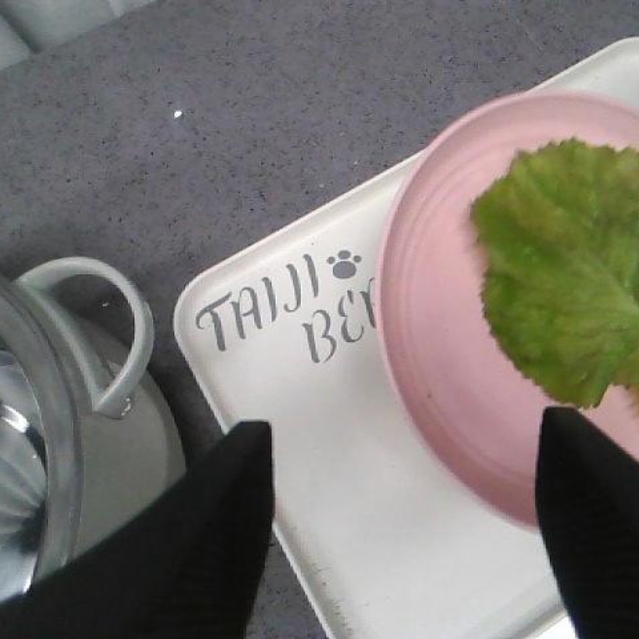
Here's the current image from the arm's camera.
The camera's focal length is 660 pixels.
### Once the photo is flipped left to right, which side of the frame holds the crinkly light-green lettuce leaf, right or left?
left

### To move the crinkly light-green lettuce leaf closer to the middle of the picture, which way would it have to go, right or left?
left

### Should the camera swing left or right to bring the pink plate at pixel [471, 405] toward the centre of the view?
right

